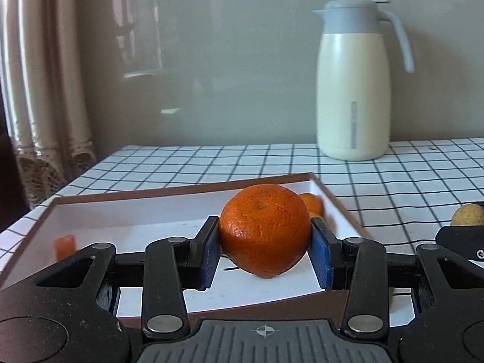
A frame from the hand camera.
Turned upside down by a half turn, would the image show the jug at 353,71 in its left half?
Yes

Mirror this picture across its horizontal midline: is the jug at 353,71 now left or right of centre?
Right

